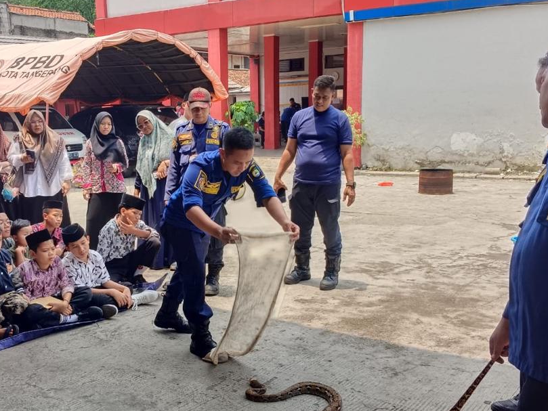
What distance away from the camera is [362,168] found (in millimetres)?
15585

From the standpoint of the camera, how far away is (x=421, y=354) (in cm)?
434

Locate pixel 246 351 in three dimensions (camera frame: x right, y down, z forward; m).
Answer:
(-0.17, 0.94, 4.15)

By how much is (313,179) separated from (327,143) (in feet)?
1.11

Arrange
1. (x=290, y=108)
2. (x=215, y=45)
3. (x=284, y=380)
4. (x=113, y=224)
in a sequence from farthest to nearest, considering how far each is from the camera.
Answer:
(x=290, y=108)
(x=215, y=45)
(x=113, y=224)
(x=284, y=380)

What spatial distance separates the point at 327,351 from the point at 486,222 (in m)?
5.19

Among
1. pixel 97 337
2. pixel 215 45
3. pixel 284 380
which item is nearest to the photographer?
pixel 284 380

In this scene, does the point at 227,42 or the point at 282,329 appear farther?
the point at 227,42

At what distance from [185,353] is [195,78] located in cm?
1057

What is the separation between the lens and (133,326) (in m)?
4.91

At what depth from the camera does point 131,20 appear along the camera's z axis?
61.8 feet

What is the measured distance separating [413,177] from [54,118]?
795 centimetres

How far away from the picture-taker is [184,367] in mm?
4109

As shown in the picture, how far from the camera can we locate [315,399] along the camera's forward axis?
367cm

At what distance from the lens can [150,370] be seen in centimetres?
405

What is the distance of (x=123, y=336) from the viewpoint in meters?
4.68

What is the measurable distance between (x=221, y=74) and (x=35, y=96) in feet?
28.2

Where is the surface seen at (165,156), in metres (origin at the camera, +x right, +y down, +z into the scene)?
(-1.20, -0.55, 7.19)

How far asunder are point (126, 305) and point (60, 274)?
611 millimetres

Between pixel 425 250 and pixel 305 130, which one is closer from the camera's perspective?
pixel 305 130

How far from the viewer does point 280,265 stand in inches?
152

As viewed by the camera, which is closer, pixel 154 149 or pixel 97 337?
pixel 97 337

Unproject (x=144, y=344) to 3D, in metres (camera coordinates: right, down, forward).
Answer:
(-0.91, 0.98, 4.51)
